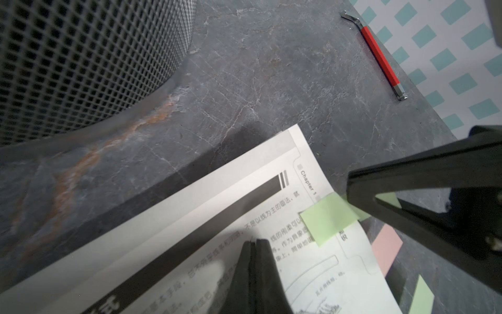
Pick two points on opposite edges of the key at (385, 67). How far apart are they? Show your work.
True size: about 18.1 cm
Edges: (349, 14), (407, 98)
Size in the image = sqrt((407 - 349)^2 + (98 - 14)^2) = 102 px
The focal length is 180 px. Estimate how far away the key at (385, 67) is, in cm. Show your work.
Depth = focal length * true size / size in the image = 180 * 18.1 / 102 = 31.9 cm
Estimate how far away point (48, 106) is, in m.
0.067
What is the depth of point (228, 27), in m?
0.186
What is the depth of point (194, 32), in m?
0.163
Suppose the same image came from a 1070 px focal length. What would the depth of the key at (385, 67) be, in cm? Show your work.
Depth = focal length * true size / size in the image = 1070 * 18.1 / 102 = 189.9 cm
